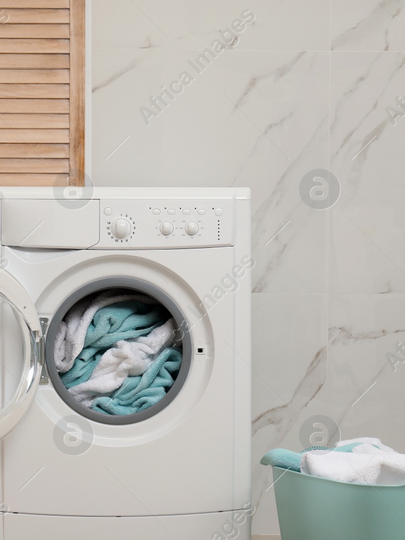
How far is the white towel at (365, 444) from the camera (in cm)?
184.9
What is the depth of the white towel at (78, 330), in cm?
190.0
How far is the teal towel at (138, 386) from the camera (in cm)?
188.0
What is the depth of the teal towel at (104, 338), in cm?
190.2
